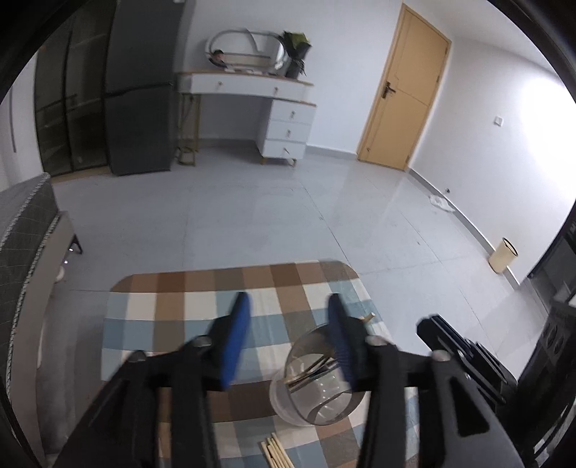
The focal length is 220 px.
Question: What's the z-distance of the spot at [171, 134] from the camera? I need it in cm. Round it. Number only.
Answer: 126

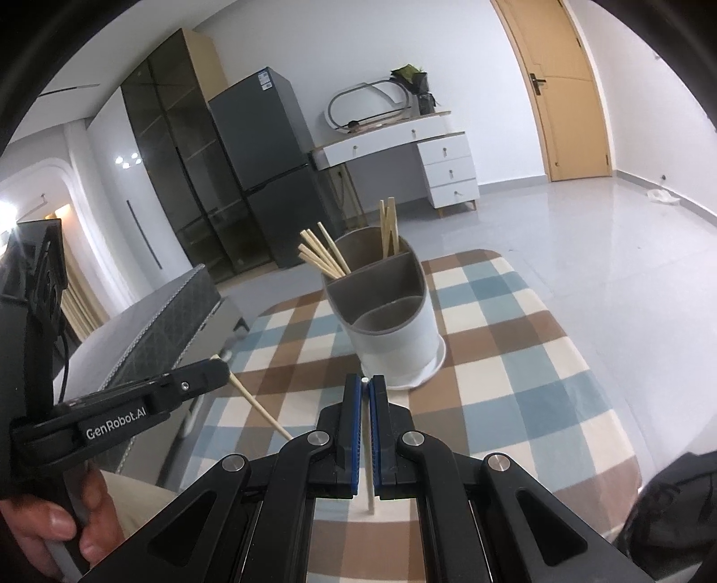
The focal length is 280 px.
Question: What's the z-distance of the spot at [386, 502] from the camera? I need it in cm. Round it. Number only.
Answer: 22

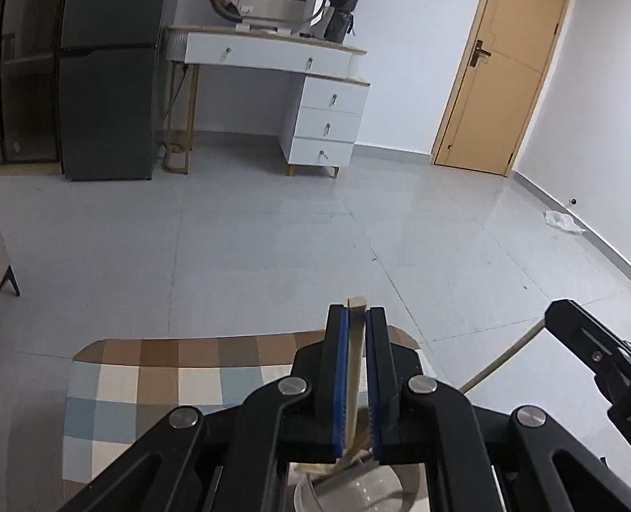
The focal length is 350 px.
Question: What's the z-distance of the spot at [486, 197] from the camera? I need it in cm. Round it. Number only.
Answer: 223

